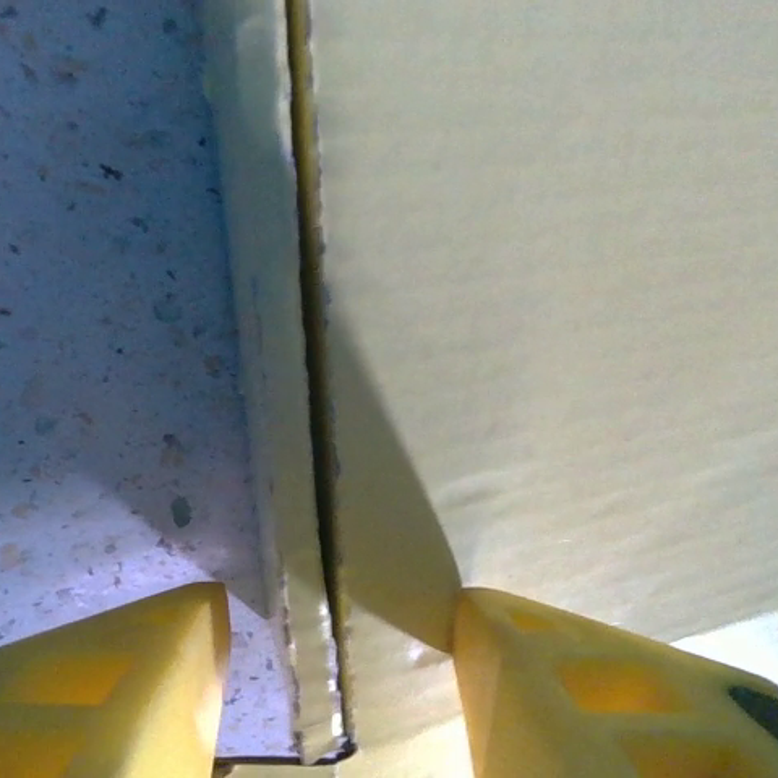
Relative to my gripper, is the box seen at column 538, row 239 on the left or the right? right
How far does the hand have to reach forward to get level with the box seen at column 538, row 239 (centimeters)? 2.9
